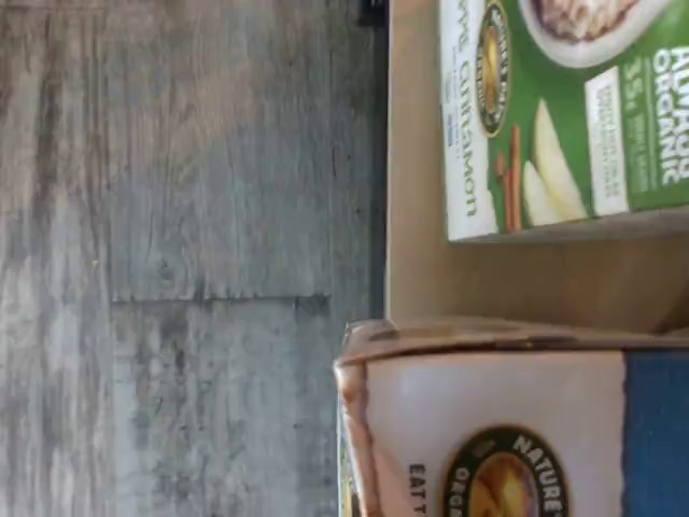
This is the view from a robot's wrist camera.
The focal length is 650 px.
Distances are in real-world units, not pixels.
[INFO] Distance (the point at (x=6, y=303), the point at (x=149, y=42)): 17.8 centimetres
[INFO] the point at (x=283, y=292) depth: 40.2 centimetres
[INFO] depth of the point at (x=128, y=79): 39.6 centimetres
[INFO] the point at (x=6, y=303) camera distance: 38.8 centimetres
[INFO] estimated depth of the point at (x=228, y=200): 40.0 centimetres
